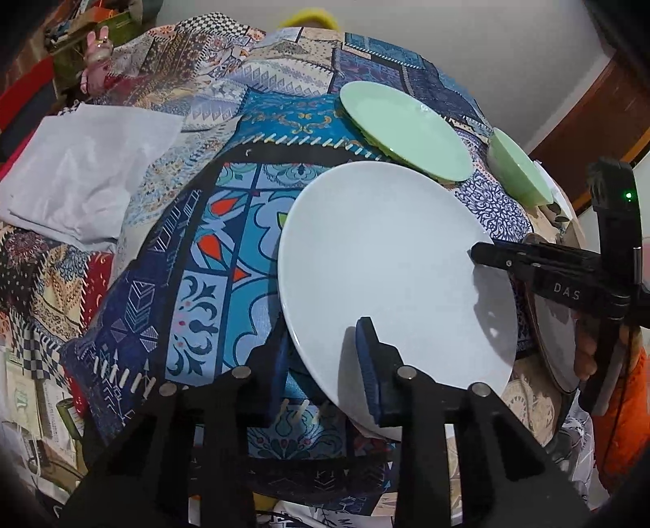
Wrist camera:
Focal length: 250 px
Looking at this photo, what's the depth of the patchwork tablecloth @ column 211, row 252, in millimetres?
About 134 mm

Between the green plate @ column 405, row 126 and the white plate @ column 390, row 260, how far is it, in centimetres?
About 20.3 cm

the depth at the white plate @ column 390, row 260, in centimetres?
About 15.5 cm

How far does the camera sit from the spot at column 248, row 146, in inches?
About 7.3 in

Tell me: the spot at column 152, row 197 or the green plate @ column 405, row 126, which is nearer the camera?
The spot at column 152, row 197

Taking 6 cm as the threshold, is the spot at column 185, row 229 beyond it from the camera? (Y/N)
Y

